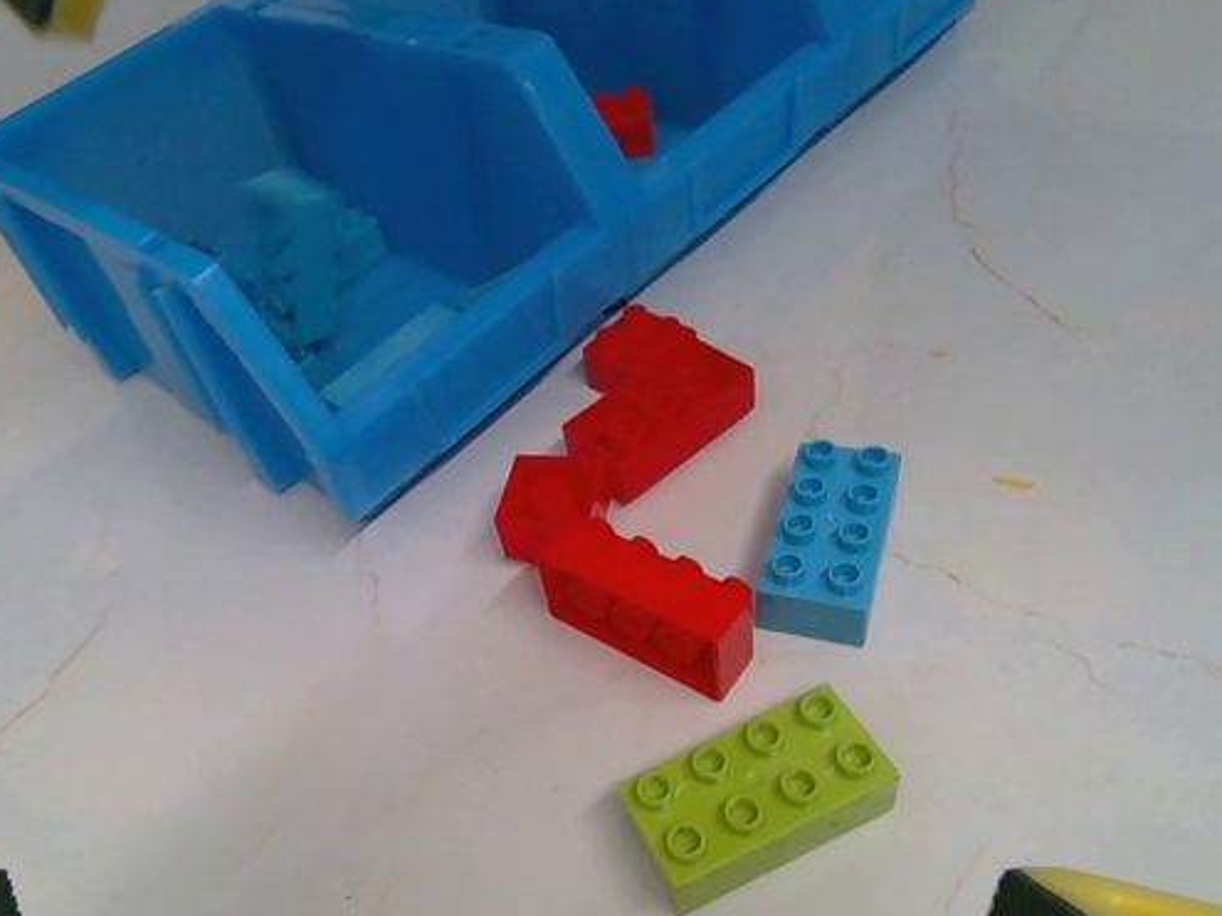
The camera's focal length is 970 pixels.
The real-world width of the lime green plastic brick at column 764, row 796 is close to 0.034 m.
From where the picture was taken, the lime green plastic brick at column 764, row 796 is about 0.243 m away.
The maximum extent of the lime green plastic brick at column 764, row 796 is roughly 0.064 m.
